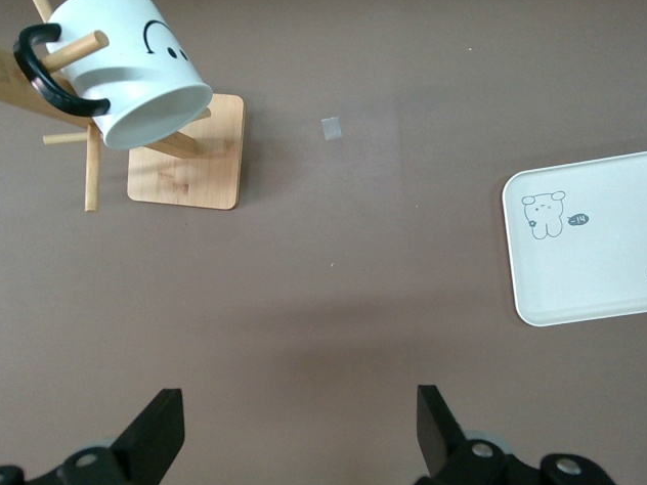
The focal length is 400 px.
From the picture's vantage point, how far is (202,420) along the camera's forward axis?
0.600m

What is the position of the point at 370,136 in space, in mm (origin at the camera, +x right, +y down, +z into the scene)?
(65, -148, 554)

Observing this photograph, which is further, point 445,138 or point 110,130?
point 445,138

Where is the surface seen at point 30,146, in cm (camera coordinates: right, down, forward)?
(-43.4, -14.2, 58.8)

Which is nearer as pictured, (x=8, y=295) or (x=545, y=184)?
(x=545, y=184)

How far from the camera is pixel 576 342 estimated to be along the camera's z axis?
1.820 feet

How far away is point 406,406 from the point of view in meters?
0.577

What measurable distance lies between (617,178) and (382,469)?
0.533 m

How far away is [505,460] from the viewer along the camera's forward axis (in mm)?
99

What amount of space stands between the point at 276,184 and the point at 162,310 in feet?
0.836

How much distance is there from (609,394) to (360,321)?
0.371 meters

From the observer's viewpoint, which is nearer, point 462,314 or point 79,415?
point 462,314

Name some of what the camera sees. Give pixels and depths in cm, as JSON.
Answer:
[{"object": "cup", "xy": [131, 79], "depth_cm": 27.8}]

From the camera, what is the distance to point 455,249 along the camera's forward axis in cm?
55.7

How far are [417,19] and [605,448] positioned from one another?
66.5 centimetres

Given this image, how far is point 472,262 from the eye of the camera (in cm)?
55.7

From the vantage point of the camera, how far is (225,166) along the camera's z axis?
56.3cm

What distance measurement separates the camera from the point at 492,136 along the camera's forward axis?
54.3 centimetres
